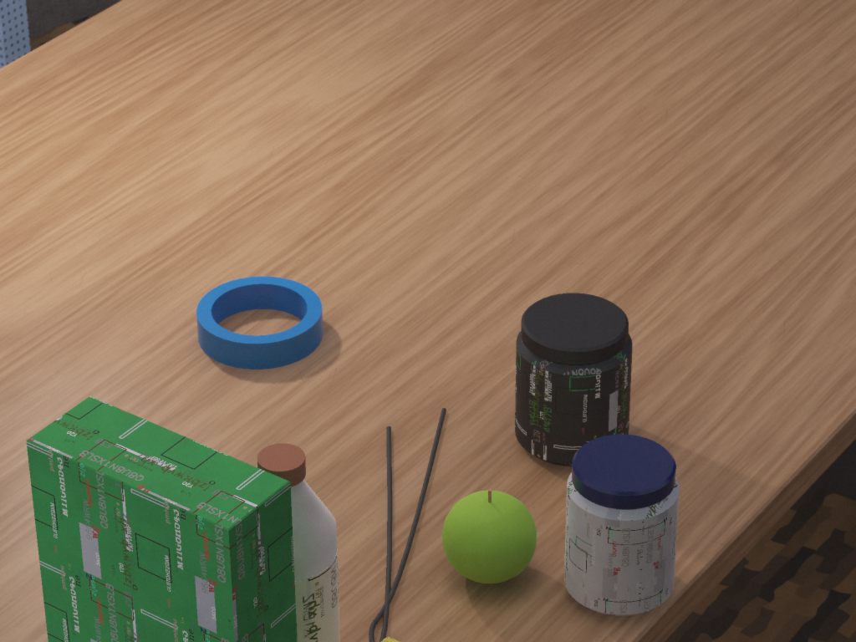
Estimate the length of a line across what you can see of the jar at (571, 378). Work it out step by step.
Physical size ≈ 8.3 cm
Edges: (516, 378), (630, 380)
Size in the image = √((630 − 516)² + (380 − 378)²) = 114 px
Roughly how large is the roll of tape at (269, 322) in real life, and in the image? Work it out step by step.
Physical size ≈ 9.8 cm
Edges: (197, 322), (322, 322)
Size in the image = 322 − 197 = 125 px
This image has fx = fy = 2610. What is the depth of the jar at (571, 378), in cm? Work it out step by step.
Depth = focal length × physical size / size in the image = 2610 × 8.3 / 114 = 190.0 cm
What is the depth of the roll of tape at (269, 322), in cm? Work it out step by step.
Depth = focal length × physical size / size in the image = 2610 × 9.8 / 125 = 204.6 cm
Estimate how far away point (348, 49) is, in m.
2.492
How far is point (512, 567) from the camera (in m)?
1.778
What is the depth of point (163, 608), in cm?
157.3
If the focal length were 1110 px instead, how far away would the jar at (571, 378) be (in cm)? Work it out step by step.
Depth = focal length × physical size / size in the image = 1110 × 8.3 / 114 = 80.8 cm
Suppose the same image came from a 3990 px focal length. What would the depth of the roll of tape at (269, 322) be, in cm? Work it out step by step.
Depth = focal length × physical size / size in the image = 3990 × 9.8 / 125 = 312.8 cm
